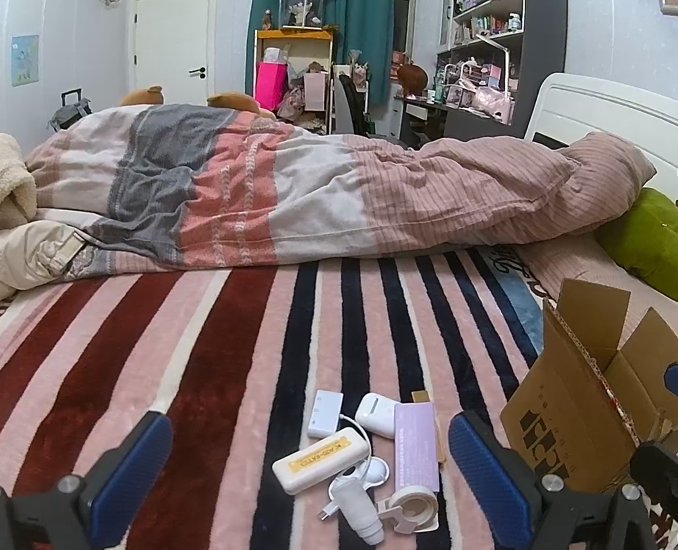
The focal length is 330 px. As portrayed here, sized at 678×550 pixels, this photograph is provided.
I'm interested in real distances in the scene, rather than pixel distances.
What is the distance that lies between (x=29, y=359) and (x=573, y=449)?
2.019ft

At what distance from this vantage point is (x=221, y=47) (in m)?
2.304

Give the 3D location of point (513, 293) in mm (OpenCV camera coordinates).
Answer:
(323, 26, 548)

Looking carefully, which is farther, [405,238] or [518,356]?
[405,238]

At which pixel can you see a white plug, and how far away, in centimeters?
[355, 507], 20.4 centimeters

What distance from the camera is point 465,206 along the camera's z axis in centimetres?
53.4

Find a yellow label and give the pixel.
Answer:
[319,457]

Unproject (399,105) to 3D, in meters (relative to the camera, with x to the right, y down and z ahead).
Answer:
(0.535, -1.471, 2.531)

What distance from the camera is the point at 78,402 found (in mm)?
255

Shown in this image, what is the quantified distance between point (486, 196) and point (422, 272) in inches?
7.22

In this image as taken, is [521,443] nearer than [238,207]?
Yes

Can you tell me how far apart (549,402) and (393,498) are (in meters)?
0.166

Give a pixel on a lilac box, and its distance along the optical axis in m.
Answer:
(414, 445), 0.248 m

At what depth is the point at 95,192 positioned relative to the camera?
1.575ft

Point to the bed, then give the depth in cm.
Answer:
(205, 363), 34.0 cm

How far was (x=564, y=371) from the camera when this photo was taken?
0.215m

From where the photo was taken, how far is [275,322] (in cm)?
41.6

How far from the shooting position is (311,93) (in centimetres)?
225.8

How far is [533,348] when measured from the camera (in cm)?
42.8

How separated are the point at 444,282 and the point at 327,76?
2335 millimetres

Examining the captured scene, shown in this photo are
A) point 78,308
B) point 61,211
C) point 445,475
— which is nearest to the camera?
point 445,475
